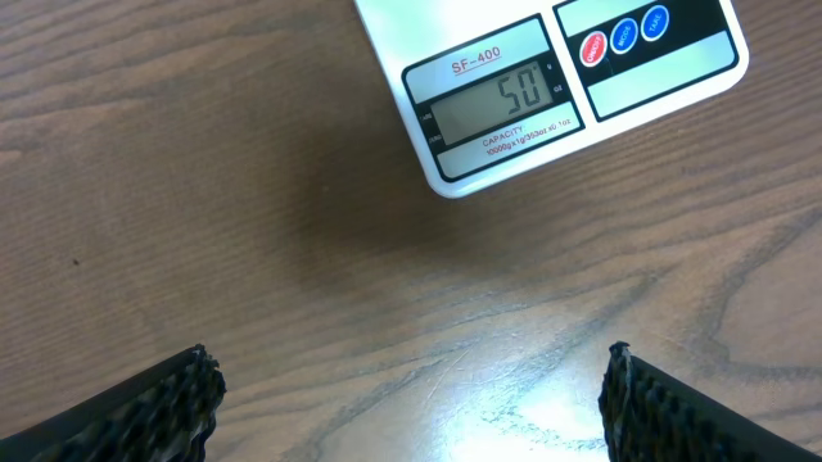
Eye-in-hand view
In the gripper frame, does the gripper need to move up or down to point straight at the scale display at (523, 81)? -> Go up.
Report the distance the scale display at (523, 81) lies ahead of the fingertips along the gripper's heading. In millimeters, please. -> About 124 mm along the axis.
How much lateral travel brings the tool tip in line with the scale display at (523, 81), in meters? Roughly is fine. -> 0.05 m right.
